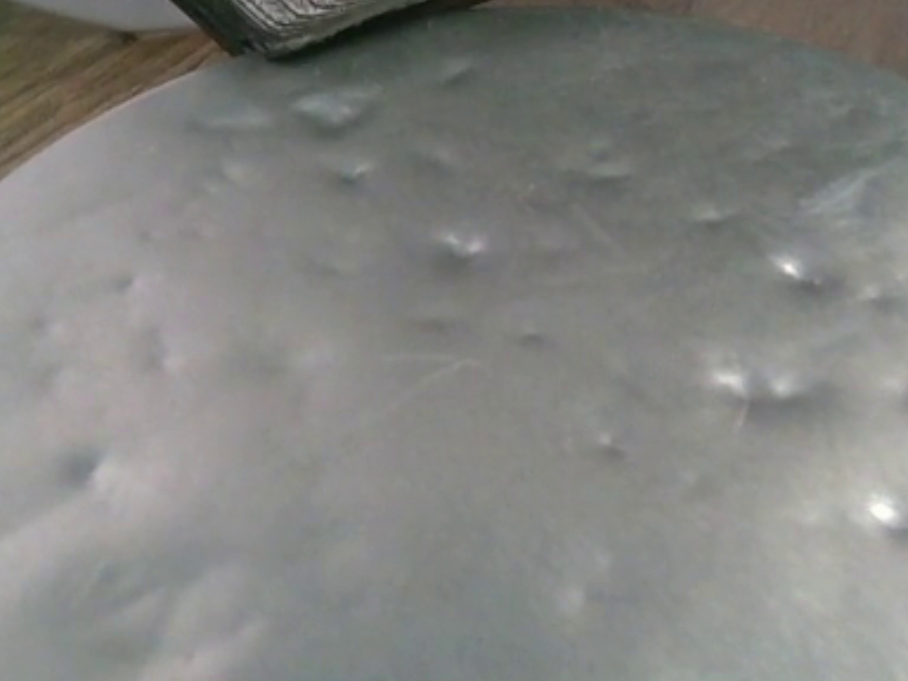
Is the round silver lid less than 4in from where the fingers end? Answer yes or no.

Yes

